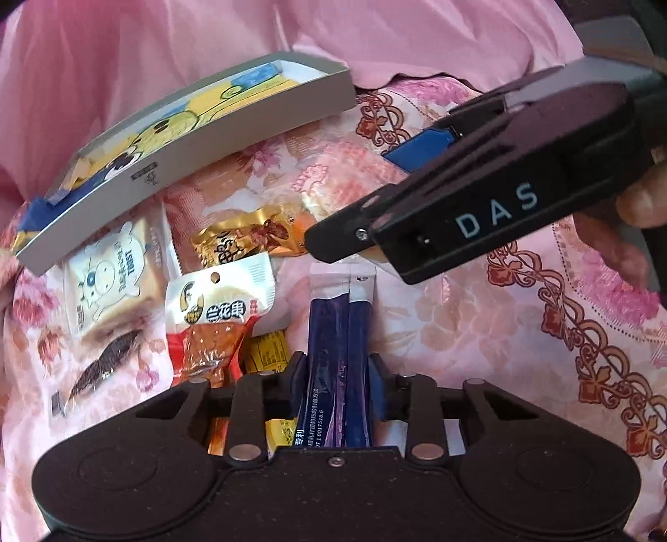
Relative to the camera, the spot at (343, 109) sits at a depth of 23.2 centimetres.
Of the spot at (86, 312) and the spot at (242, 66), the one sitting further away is the spot at (242, 66).
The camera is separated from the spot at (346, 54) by 37.4 centimetres.
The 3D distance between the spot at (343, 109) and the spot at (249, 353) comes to 20.5 centimetres.
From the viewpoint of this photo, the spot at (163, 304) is 21.5 centimetres away.
